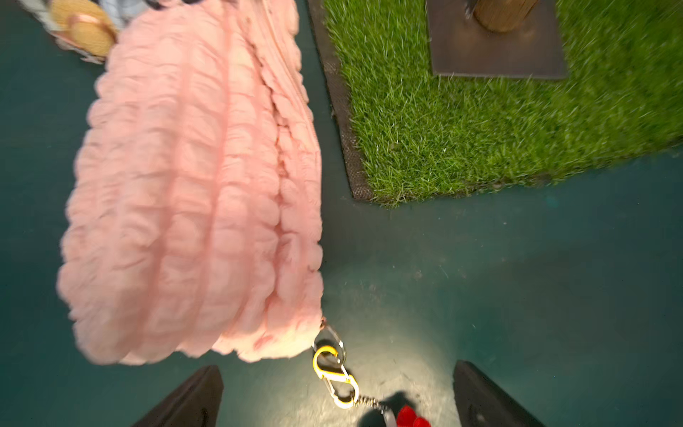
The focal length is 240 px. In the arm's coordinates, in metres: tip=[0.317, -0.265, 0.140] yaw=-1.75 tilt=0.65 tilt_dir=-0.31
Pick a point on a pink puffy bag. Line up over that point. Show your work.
Pink puffy bag: pixel (193, 252)
Where the gripper would land: (325, 314)
Error right in the image ≈ -0.082 m
Error up in the image ≈ 0.045 m
Image right, in the arm's axes = (cos(yaw), sin(yaw)) = (cos(-1.75), sin(-1.75)) = (-0.178, -0.984)
Image up, in the arm's axes = (-sin(yaw), cos(yaw)) = (0.984, -0.178)
Move = error right * image right + error up * image up = -0.082 * (-0.178, -0.984) + 0.045 * (0.984, -0.178) = (0.059, 0.073) m
Goal = tip + move = (0.317, -0.265) + (0.059, 0.073) = (0.376, -0.192) m
Length of the move = sqrt(0.059^2 + 0.073^2) = 0.094 m
Lined up before the move (within 0.02 m)? 0.094 >= 0.02, so no
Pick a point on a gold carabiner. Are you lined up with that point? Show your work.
Gold carabiner: pixel (326, 375)
Where the gripper would land: (325, 314)
Error right in the image ≈ 0.001 m
Error up in the image ≈ -0.048 m
Image right, in the arm's axes = (cos(yaw), sin(yaw)) = (cos(-1.75), sin(-1.75)) = (-0.178, -0.984)
Image up, in the arm's axes = (-sin(yaw), cos(yaw)) = (0.984, -0.178)
Move = error right * image right + error up * image up = 0.001 * (-0.178, -0.984) + (-0.048) * (0.984, -0.178) = (-0.047, 0.008) m
Goal = tip + move = (0.317, -0.265) + (-0.047, 0.008) = (0.270, -0.257) m
Length of the move = sqrt((-0.047)^2 + 0.008^2) = 0.048 m
Lined up (within 0.02 m)? 0.048 >= 0.02, so no
